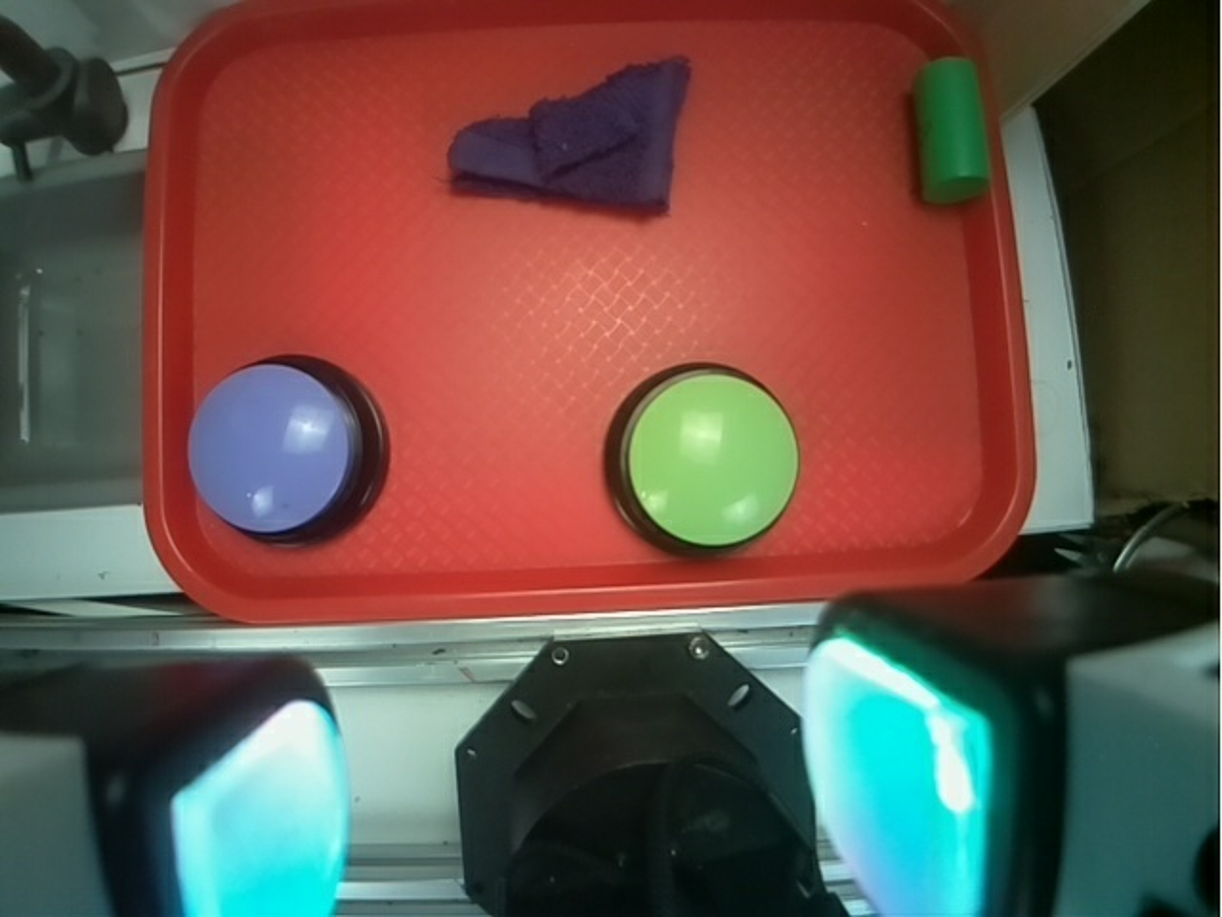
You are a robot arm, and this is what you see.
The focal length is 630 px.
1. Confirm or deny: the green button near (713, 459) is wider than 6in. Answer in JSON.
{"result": false}
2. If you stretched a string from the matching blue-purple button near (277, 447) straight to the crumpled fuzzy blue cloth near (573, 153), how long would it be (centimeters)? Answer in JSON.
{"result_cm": 18}
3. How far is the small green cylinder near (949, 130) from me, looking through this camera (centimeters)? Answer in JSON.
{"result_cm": 28}
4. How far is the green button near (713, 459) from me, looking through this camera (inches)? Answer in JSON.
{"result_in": 10}
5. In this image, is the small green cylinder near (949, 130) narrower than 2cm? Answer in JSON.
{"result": false}
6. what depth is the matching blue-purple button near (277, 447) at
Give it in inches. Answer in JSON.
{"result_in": 10}
